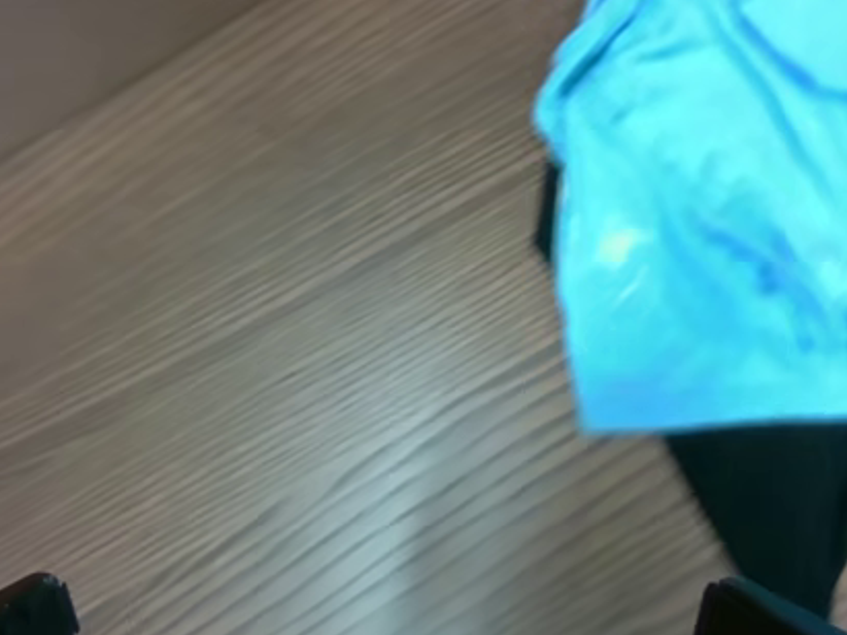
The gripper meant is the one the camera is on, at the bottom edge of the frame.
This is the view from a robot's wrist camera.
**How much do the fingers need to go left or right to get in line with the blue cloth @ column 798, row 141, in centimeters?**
Probably 20 cm to the right.

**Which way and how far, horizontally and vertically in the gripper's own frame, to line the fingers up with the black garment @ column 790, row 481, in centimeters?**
You'd move 18 cm to the right and 10 cm down.

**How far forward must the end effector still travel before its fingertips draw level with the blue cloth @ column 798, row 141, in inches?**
Looks like 10 in.

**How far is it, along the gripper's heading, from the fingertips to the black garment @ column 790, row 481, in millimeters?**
Roughly 176 mm.

